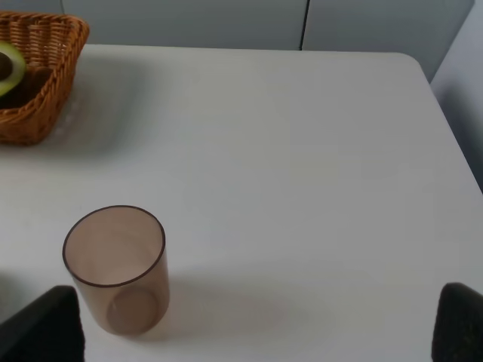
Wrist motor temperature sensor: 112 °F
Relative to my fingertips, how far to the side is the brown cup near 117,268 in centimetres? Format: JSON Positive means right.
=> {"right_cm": -10.8}
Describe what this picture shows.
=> A pale tabletop holds a brownish-pink cup near the front and part of a basket with something green in it at the upper left, with dark gripper fingers at the lower corners.
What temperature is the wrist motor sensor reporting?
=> The wrist motor sensor reports 112 °F.
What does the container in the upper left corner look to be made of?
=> It looks like it is made of woven wicker or a similar material.
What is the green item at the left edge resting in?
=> a woven basket
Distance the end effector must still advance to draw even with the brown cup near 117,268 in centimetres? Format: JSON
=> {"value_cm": 23.2}
